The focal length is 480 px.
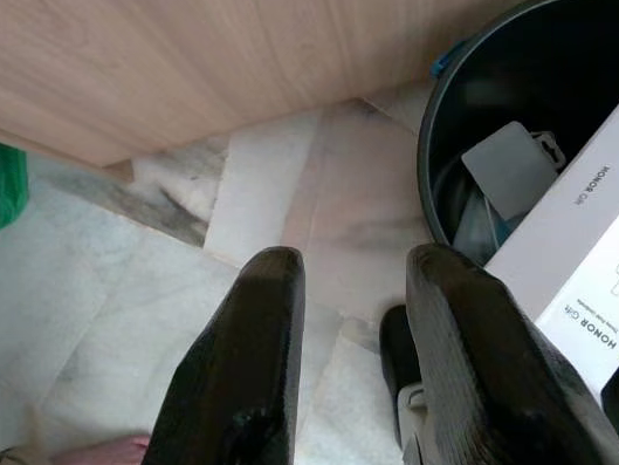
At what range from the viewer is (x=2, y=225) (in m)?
0.793

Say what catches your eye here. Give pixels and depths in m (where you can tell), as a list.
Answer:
- wooden cabinet (248, 28): 0.425 m
- bin (494, 75)

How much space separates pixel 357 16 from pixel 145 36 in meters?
0.195

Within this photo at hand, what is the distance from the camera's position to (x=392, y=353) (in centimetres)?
60.8

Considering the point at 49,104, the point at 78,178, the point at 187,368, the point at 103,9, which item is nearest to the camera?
the point at 187,368

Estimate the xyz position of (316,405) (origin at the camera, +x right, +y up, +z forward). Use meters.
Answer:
(0.010, -0.241, 0.664)

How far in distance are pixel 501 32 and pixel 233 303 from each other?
43.3cm

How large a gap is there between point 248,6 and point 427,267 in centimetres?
36.9

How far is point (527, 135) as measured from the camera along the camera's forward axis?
23.81 inches

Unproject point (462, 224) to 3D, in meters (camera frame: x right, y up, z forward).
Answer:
(0.215, 0.012, 0.660)

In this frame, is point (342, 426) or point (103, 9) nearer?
point (103, 9)

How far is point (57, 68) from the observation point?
1.349ft

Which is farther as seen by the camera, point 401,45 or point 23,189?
point 23,189

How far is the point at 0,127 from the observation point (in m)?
0.497

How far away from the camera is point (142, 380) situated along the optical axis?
724mm

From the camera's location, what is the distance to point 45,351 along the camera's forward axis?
2.507 ft

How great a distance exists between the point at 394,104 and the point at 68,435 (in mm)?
707

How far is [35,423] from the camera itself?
2.488 feet
